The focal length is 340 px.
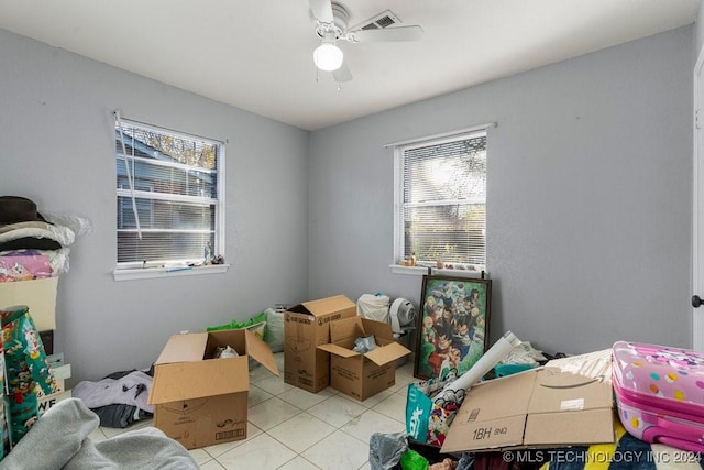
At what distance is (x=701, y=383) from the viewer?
0.83 m

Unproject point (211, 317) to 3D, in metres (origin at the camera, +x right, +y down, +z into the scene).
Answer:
(-1.43, 0.84, 3.42)

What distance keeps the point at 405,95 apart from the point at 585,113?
1.52 m

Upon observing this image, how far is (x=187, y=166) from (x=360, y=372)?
2541mm

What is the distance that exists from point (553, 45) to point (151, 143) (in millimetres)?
3387

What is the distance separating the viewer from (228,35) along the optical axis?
2309mm

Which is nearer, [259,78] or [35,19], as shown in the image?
[35,19]

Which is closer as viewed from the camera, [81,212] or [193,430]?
[193,430]

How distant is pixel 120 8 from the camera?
2035 millimetres

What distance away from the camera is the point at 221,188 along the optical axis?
353cm

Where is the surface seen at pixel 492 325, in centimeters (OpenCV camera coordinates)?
(123, 79, 294)

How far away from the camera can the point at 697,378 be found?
0.84 meters

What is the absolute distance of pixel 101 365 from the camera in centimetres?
271

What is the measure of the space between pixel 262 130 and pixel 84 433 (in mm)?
3418

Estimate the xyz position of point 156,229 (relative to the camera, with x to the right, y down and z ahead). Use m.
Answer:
(-1.82, -0.05, 3.12)

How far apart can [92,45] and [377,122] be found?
254 centimetres

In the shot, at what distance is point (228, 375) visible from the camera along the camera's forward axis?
2061mm

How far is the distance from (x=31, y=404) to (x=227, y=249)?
8.97 feet

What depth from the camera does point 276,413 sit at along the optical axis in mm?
2412

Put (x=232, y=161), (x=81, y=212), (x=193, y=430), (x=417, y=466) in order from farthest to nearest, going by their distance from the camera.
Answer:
(x=232, y=161) > (x=81, y=212) > (x=193, y=430) > (x=417, y=466)

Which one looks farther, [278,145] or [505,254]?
[278,145]

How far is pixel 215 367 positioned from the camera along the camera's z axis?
2074 millimetres

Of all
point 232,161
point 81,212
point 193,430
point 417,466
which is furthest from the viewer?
point 232,161
